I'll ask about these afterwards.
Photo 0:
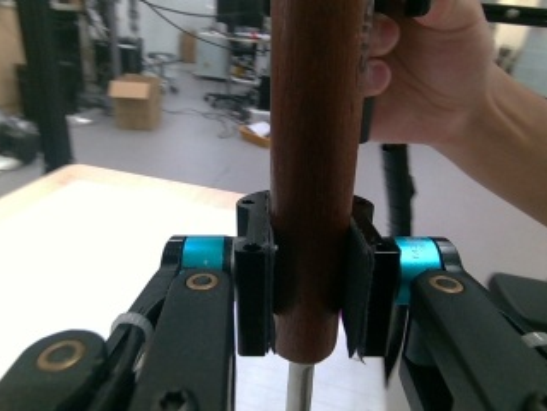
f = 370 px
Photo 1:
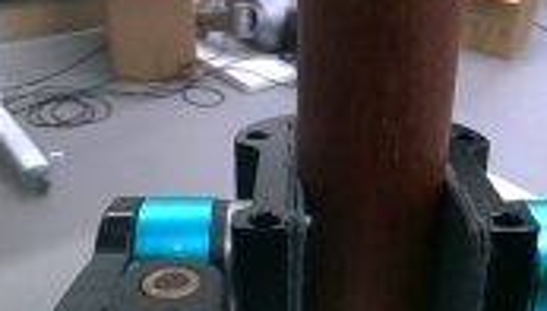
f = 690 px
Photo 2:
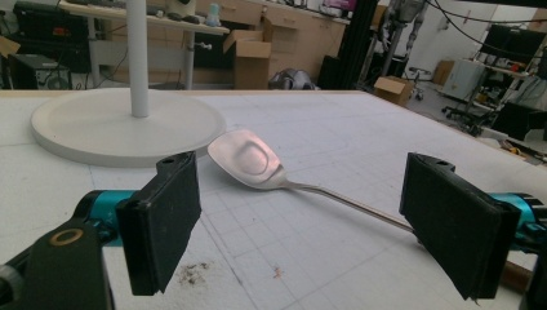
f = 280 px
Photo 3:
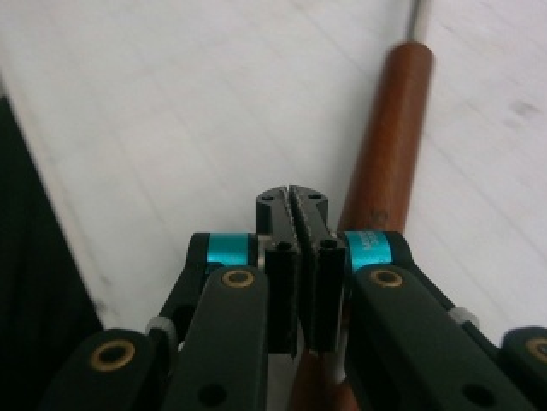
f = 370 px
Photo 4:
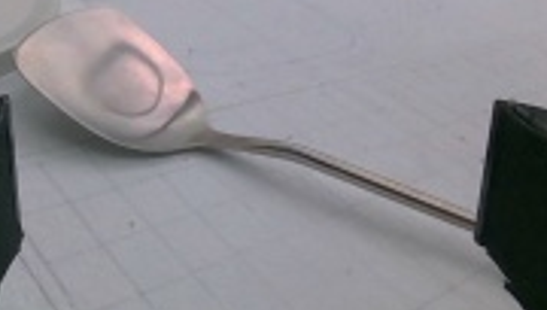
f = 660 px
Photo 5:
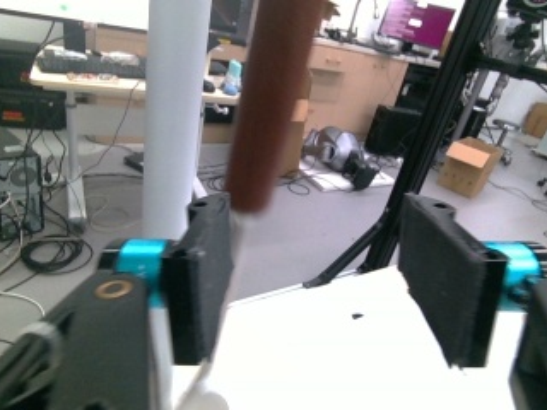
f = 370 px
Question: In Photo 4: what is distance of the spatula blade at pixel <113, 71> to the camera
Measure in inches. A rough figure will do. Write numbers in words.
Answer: eleven inches

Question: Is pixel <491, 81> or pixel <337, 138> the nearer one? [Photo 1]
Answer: pixel <337, 138>

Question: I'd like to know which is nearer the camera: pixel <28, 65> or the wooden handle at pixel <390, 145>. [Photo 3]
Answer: the wooden handle at pixel <390, 145>

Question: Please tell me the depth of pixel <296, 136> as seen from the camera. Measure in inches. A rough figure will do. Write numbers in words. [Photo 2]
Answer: sixteen inches

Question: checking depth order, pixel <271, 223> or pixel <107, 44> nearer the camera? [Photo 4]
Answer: pixel <271, 223>

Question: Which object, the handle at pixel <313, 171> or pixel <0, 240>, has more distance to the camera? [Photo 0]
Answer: pixel <0, 240>

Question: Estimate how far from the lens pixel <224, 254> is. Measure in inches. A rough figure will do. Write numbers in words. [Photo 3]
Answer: three inches

